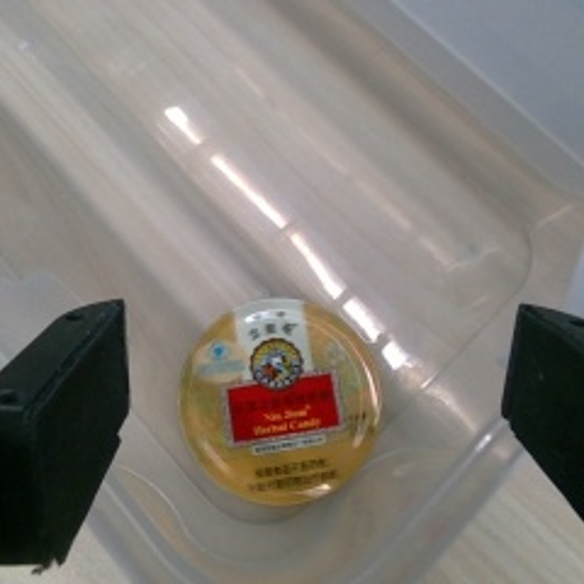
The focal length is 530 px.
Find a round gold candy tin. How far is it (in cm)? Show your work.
Position in the image: (281, 383)
Edges: (281, 300), (281, 504)
Apparent size = 504 - 300 = 204 px
True size: about 6.8 cm
Distance from the camera = focal length * true size / apparent size = 530 * 6.8 / 204 = 17.7 cm
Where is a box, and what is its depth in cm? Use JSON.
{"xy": [417, 164], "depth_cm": 23.9}
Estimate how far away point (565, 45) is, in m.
0.262
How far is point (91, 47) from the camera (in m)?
0.249
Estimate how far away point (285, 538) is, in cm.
19.4
